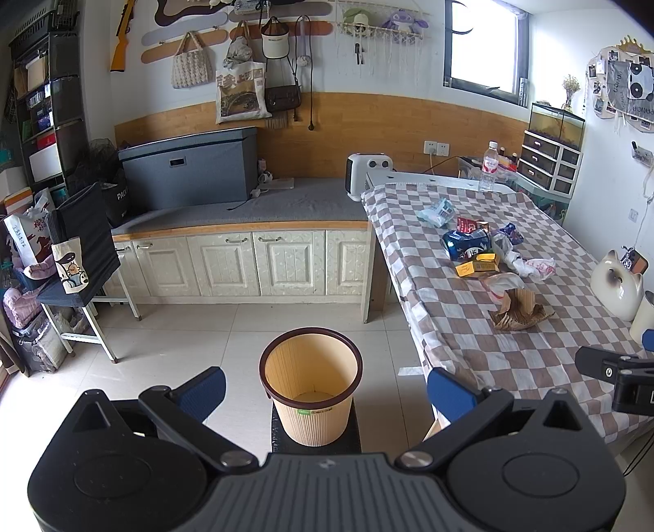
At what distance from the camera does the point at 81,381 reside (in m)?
1.156

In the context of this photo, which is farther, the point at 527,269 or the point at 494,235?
the point at 494,235

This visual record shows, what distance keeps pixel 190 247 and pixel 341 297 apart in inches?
32.81

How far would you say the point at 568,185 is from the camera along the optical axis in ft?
3.928

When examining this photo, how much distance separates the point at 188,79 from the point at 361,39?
101.2 centimetres

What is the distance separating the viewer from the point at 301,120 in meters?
1.531

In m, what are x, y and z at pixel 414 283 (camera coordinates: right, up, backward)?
(0.165, 0.029, -0.556)

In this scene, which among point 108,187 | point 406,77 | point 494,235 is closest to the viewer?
point 494,235

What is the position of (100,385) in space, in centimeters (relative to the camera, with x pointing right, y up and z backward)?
(-111.2, -42.5, -115.7)

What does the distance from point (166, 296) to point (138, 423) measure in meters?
1.744

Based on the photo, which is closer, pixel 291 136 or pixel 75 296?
pixel 75 296

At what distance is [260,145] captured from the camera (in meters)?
1.608

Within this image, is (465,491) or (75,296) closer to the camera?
(465,491)

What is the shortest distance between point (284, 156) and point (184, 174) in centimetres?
60.5

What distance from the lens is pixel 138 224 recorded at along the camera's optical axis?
4.413 ft

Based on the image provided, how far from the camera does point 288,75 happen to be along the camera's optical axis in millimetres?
1353

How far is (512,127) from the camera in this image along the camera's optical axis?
58.90 inches

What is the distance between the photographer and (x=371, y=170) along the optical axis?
1365 mm

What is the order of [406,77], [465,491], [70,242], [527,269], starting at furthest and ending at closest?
[406,77], [70,242], [527,269], [465,491]

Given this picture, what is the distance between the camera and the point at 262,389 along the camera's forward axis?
1218 mm

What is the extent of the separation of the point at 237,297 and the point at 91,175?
1.063 meters

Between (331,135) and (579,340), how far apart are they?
1.620 m

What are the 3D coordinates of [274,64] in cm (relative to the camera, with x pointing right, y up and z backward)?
(-28.4, 129.4, -130.2)
